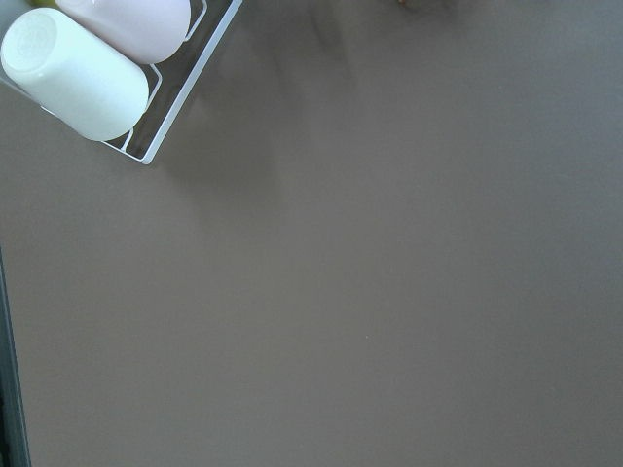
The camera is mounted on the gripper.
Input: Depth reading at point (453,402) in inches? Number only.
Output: 15.6
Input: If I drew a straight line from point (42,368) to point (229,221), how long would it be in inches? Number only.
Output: 9.2
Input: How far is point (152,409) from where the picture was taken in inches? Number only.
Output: 16.7
